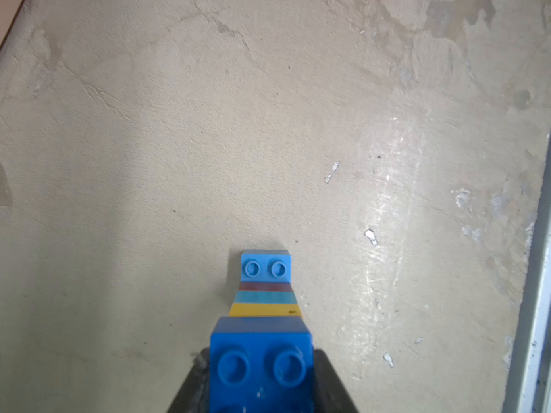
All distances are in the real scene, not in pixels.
### I'd like to know the distance between pixel (x=415, y=142) and pixel (x=464, y=380).
6.1 in

### the depth at pixel (x=415, y=142)?
7.4 in

### Say the depth of pixel (x=376, y=164).
7.3 in

